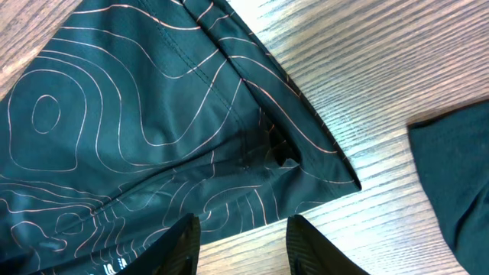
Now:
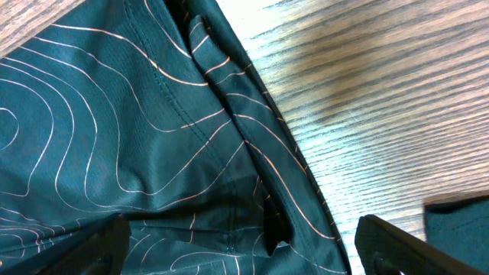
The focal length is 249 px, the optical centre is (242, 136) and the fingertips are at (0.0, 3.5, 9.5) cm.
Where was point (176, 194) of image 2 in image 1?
[196, 140]
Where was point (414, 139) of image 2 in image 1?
[389, 65]
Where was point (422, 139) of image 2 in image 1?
[396, 64]
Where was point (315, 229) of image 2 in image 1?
[318, 147]
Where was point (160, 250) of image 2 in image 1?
[192, 199]
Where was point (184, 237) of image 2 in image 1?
[208, 173]
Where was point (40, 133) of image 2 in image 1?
[77, 110]
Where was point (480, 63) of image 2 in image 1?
out of view
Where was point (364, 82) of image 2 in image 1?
[341, 18]
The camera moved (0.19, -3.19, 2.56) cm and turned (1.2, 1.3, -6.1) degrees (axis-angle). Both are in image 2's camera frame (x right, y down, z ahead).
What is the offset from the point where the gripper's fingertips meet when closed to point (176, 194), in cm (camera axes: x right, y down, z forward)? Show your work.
Match in image 1: (196, 140)
Lens distortion: small
Corrected for the turn = (196, 140) rotated by (-1.2, -1.3, 6.1) degrees = (190, 140)
Parallax in y = 140 - 194 = -54 px
Pixels from centre = 140 - 136 = 4 px
Depth = (focal length · move down - pixels from centre · move ahead) / parallax = (249 · (-3.19) - 4 · 2.56) / (-54) = (-794.31 - 10.24) / (-54) = -804.55 / (-54) = 14.9 cm
Right of the camera = (x - centre x) · depth / focal length = (176 - 242) · 14.9 / 249 = -3.9 cm
Down from the camera = (y - centre y) · depth / focal length = (194 - 136) · 14.9 / 249 = 3.5 cm
From the fingertips = (right, down, depth) - fingertips = (-3.9, 3.5, 14.9) - (0.0, 3.5, 9.5) = (-3.9, 0.0, 5.4) cm
Between the fingers? no
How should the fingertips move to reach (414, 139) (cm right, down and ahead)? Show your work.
Match in image 1: (389, 65)
Lens distortion: small
Corrected for the turn = (389, 65) rotated by (-1.2, -1.3, 6.1) degrees = (387, 87)
Parallax in y = 87 - 139 = -52 px
Pixels from centre = 87 - 136 = -49 px
Depth = (focal length · move down - pixels from centre · move ahead) / parallax = (249 · (-3.19) - (-49) · 2.56) / (-52) = (-794.31 - (-125.44)) / (-52) = -668.87 / (-52) = 12.9 cm
Right of the camera = (x - centre x) · depth / focal length = (414 - 242) · 12.9 / 249 = 8.9 cm
Down from the camera = (y - centre y) · depth / focal length = (139 - 136) · 12.9 / 249 = 0.2 cm
From the fingertips = (right, down, depth) - fingertips = (8.9, 0.2, 12.9) - (0.0, 3.5, 9.5) = (8.9, -3.3, 3.4) cm
Between the fingers? no
